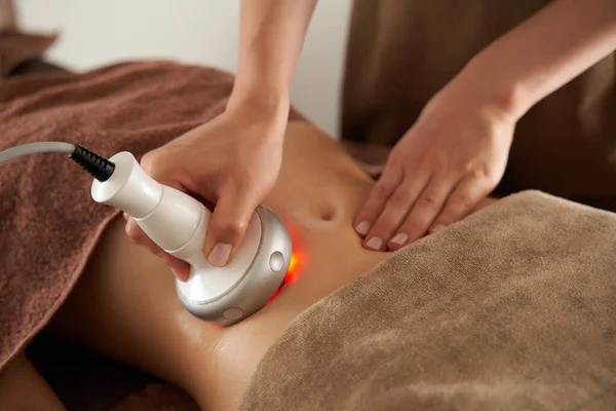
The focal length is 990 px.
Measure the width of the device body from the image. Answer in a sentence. Width-wise, the device body comes in at 8.4 cm.
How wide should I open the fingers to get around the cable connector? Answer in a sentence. The true width of the cable connector is 1.3 cm.
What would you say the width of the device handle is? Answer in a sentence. From the image, the width of the device handle is estimated at 3.4 cm.
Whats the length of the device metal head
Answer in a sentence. A ruler laid along the device metal head would read about 9.0 cm.
